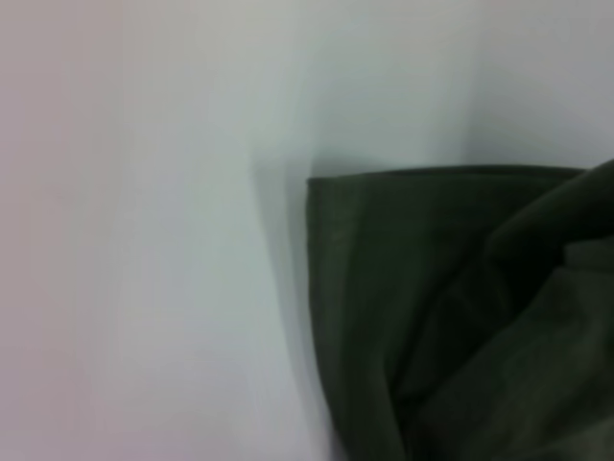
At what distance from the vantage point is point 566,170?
0.22 metres

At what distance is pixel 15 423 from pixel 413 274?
126 mm

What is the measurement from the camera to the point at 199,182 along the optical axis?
0.17 m

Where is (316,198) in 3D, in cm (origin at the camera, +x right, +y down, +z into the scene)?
(0.5, -1.1, 18.4)

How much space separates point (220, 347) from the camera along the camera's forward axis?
17.3 centimetres

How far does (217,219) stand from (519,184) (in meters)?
0.11

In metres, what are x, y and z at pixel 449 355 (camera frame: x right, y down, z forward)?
(0.049, 0.040, 0.195)

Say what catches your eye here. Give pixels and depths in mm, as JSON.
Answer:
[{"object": "shirt", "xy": [460, 318], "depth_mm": 193}]

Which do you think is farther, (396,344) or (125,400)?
(396,344)

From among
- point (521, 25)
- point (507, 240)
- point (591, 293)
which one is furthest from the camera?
point (521, 25)

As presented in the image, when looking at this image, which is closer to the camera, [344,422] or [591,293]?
[591,293]

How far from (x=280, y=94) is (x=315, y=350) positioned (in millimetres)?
81

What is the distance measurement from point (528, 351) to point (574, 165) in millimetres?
98

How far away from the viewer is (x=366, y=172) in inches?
7.66

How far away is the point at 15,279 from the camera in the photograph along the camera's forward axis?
155mm

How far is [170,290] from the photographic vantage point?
0.17m

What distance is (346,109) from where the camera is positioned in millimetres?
192

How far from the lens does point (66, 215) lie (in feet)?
0.53
